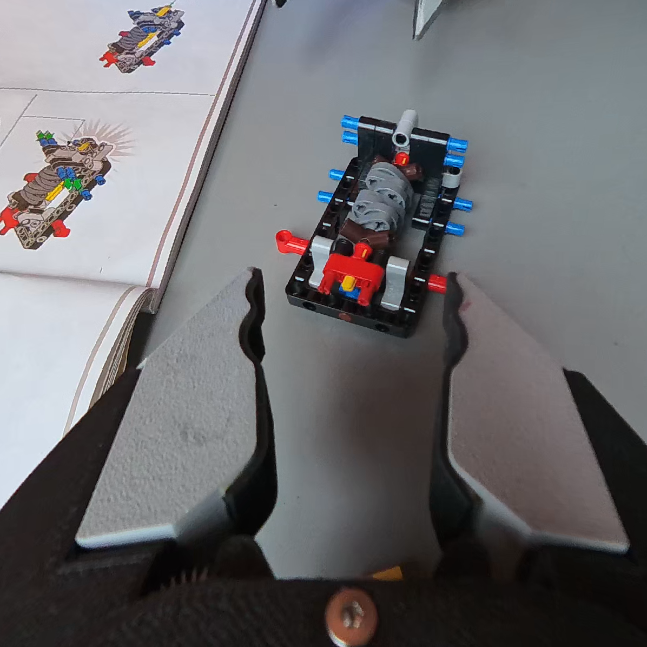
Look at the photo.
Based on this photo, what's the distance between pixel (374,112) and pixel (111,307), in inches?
around 6.8 in
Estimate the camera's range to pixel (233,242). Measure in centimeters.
around 21.3 cm
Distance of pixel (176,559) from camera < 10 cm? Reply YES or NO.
YES
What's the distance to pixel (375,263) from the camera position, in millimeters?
around 168 mm
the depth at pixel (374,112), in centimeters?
around 24.3 cm
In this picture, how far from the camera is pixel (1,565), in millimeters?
around 63 mm
